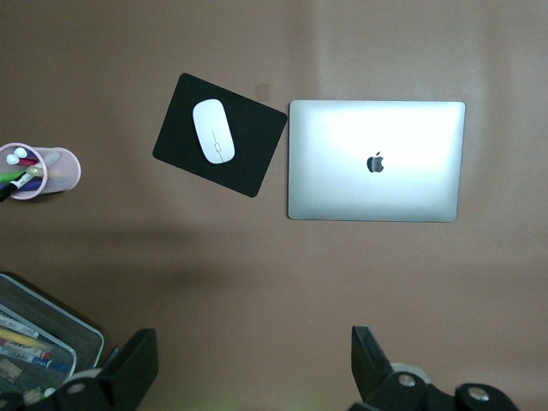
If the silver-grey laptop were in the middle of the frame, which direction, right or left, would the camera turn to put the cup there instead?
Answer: left
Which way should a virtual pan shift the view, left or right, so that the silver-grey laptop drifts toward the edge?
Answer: left
